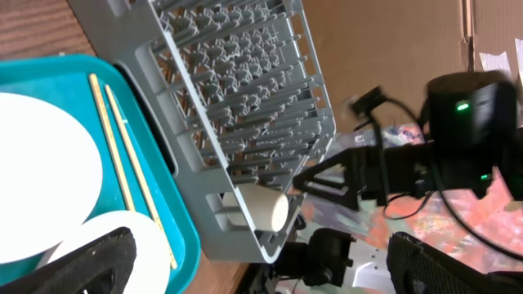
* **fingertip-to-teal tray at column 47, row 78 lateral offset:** 211 millimeters to the left
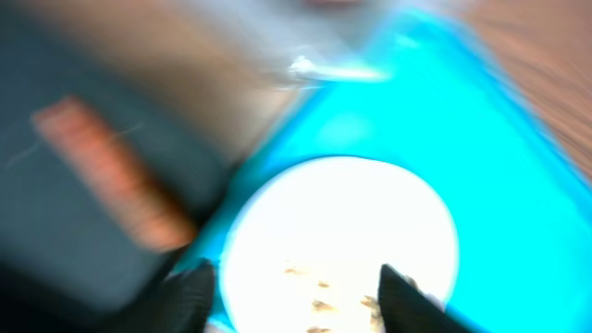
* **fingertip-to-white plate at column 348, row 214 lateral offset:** 44 millimeters to the right
